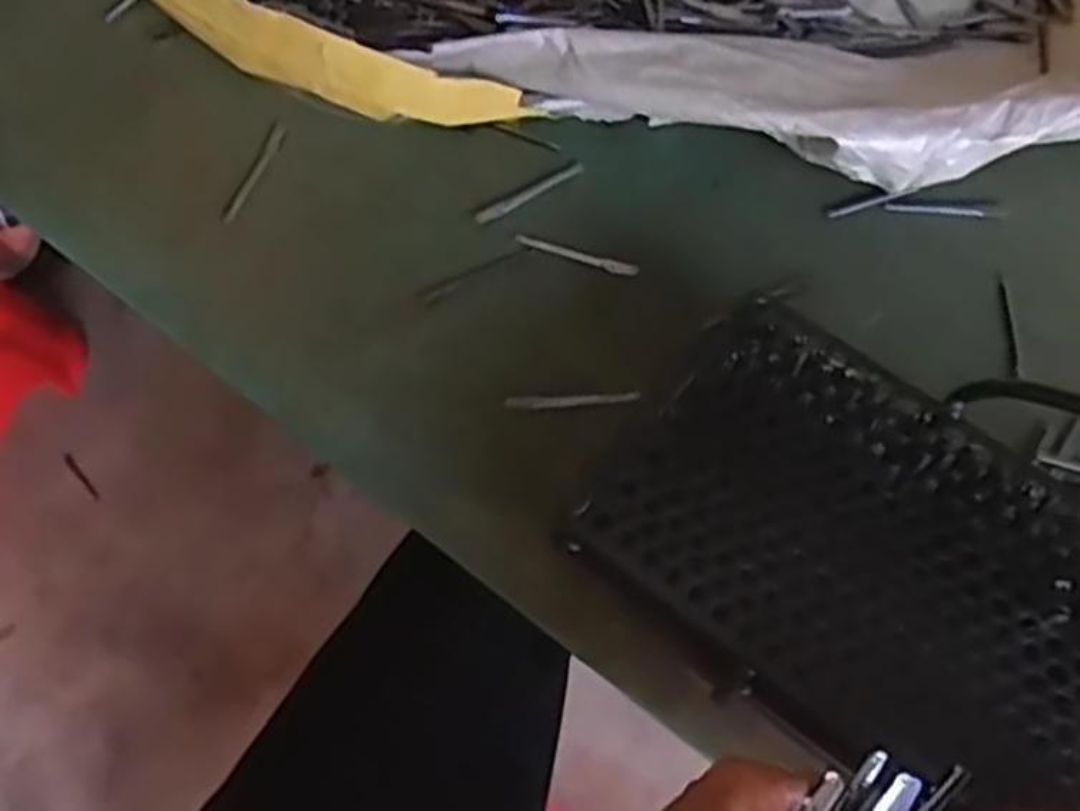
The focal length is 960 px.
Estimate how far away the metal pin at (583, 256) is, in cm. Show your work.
Opposite edges: (514, 240), (638, 273)
Physical span ~ 6.9 cm
Apparent span = sqrt((638 - 514)**2 + (273 - 240)**2) = 128 px
Distance = focal length * physical span / apparent span = 960 * 6.9 / 128 = 51.8 cm
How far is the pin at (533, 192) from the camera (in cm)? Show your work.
Opposite edges: (474, 221), (583, 166)
Physical span ~ 6.7 cm
Apparent span = sqrt((583 - 474)**2 + (221 - 166)**2) = 122 px
Distance = focal length * physical span / apparent span = 960 * 6.7 / 122 = 52.7 cm
